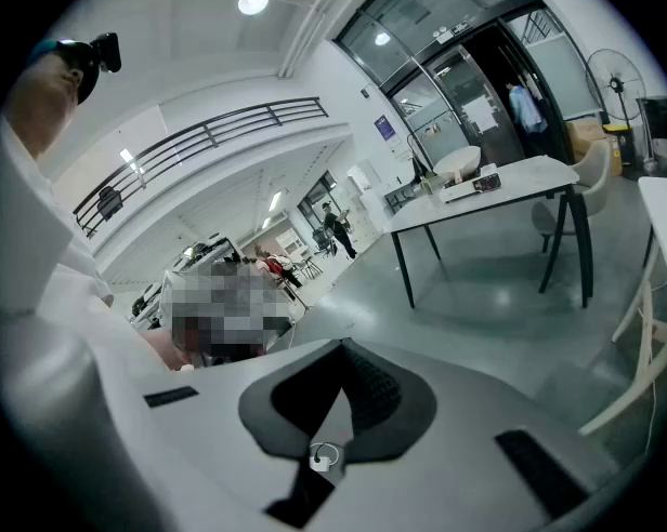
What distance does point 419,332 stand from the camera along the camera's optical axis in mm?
865

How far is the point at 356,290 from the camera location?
1.915 metres

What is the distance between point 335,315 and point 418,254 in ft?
3.703

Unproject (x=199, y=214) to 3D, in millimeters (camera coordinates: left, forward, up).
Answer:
(2178, 2174, 818)

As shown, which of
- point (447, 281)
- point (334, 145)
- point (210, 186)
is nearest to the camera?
point (447, 281)

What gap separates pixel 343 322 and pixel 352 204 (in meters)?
2.351

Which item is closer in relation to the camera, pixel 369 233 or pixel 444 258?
pixel 444 258

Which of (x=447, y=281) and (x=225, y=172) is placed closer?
(x=447, y=281)

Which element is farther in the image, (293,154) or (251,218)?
(251,218)

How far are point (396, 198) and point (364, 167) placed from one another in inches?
32.59

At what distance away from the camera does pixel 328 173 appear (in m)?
3.667

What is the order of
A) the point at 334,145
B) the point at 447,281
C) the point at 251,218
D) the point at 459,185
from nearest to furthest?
the point at 459,185 → the point at 447,281 → the point at 334,145 → the point at 251,218

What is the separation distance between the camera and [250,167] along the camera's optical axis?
184.1 cm

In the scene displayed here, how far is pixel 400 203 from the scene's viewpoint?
276.2 cm

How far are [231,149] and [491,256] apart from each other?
2924 millimetres

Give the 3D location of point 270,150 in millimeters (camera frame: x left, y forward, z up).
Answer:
(889, 1897, 1585)

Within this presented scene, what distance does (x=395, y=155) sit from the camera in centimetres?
222.9

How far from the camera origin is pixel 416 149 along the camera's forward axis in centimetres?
198.3

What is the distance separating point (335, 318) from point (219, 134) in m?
2.901

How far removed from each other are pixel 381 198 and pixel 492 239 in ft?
6.757

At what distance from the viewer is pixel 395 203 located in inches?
111.43

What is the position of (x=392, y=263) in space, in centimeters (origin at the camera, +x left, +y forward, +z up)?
(-71.7, 191.1, 3.1)

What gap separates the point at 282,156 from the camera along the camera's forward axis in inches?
82.46
